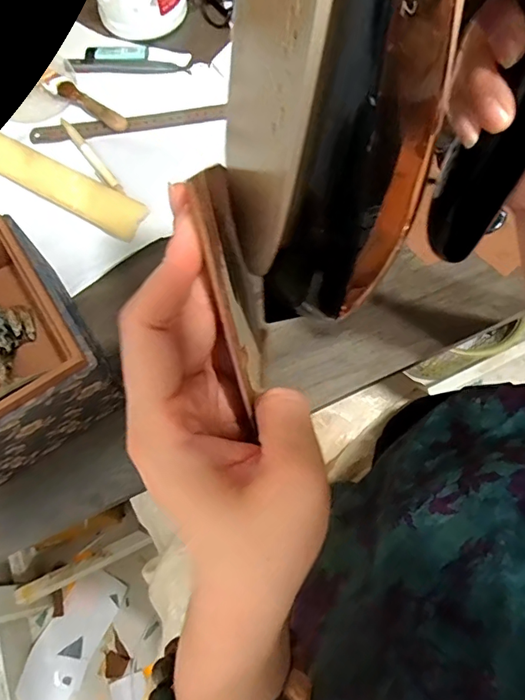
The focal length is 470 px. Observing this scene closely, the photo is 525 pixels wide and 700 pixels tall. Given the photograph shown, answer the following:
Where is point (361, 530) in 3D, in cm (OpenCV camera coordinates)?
(7.0, 12.9, 33.5)

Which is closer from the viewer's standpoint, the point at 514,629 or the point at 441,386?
the point at 514,629

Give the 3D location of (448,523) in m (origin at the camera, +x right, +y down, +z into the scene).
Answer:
(0.102, 0.095, 0.258)

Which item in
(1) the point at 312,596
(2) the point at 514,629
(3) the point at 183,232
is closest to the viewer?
(3) the point at 183,232

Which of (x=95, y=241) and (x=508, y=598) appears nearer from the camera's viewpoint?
(x=508, y=598)

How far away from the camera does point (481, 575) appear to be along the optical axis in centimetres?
22.5

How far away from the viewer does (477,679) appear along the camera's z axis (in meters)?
0.191

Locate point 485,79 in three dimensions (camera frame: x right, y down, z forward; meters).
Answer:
(0.093, -0.113, 0.195)

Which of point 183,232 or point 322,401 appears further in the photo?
point 322,401

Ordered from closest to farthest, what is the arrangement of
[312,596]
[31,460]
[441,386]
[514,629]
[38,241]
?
[514,629]
[312,596]
[31,460]
[38,241]
[441,386]

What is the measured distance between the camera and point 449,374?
1.123m

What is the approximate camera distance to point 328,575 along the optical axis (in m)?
0.316

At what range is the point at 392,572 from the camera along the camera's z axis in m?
0.251

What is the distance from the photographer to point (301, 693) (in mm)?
216

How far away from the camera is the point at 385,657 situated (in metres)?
0.213

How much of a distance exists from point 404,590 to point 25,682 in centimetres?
100.6

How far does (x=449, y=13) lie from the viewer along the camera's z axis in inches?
5.49

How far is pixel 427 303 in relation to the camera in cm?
45.0

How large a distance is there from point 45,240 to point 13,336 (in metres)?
0.153

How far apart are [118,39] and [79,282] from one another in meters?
0.370

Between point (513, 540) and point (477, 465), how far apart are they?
0.179ft

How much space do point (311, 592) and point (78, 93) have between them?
58.4 centimetres

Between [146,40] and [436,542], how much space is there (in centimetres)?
66.7
